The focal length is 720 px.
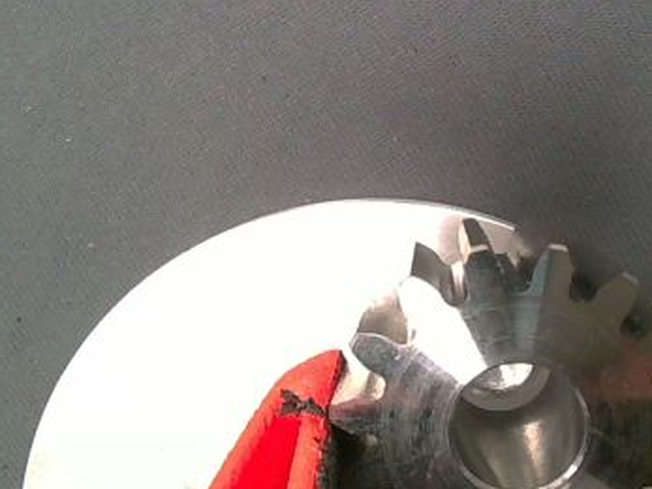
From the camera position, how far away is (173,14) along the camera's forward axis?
0.133 metres

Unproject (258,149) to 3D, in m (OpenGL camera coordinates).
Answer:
(-0.012, 0.018, -0.136)

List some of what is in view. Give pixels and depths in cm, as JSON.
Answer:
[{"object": "plate", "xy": [209, 341], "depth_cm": 13.8}, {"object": "smaller gear", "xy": [521, 429], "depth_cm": 7.9}]

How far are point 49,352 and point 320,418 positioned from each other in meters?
0.084

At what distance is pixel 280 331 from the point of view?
0.447 ft

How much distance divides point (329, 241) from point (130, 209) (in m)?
0.038

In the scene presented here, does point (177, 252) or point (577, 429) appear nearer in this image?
point (577, 429)

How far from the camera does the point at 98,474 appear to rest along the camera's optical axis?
5.75 inches

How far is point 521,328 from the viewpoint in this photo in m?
0.075

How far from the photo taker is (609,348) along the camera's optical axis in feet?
0.247

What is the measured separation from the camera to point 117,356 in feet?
0.464

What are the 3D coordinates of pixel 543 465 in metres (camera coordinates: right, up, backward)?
(0.023, -0.024, -0.077)

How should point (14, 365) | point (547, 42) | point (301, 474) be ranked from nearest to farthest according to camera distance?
1. point (301, 474)
2. point (547, 42)
3. point (14, 365)

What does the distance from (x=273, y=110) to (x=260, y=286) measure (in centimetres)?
3.2

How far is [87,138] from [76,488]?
6.5cm

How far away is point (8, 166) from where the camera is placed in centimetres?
14.2

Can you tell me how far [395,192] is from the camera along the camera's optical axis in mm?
134

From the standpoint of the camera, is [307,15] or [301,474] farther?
[307,15]
